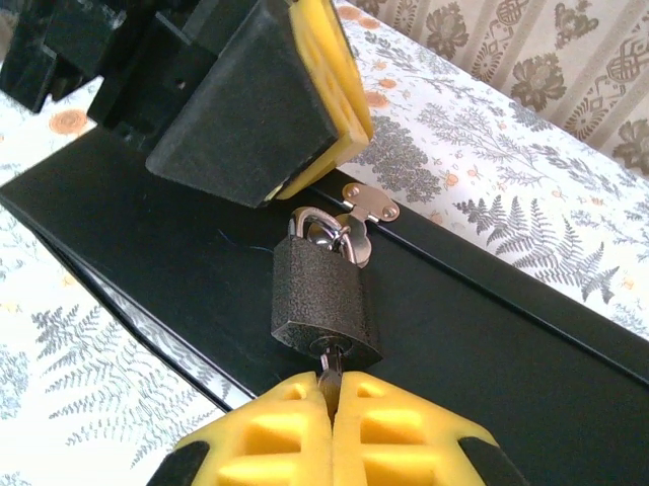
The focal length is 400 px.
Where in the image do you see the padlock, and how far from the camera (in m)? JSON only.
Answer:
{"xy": [319, 294], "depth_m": 0.102}

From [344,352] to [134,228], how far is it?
84 mm

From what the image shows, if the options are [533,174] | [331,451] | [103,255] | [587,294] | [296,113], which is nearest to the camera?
[331,451]

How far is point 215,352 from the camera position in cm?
11.3

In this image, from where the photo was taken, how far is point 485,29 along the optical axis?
0.495 m

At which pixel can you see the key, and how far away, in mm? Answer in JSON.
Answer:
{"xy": [330, 367], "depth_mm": 95}

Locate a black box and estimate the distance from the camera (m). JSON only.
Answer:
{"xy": [487, 334], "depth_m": 0.124}

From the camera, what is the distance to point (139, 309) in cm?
12.1

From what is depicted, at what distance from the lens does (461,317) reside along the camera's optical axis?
0.126 meters

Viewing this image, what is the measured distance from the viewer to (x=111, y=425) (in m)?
0.257

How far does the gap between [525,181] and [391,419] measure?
0.407m

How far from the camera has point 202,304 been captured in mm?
121

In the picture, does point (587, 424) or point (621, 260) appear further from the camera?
point (621, 260)

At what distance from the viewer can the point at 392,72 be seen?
507mm

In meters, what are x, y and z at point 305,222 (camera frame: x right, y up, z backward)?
(-0.007, 0.007, -0.126)

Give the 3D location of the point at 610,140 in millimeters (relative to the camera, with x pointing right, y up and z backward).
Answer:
(333, 120, -459)

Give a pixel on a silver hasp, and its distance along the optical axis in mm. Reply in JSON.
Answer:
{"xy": [370, 206], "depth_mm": 142}

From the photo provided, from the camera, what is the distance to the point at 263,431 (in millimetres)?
72

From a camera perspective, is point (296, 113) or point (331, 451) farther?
point (296, 113)

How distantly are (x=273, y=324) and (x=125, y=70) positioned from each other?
76 mm
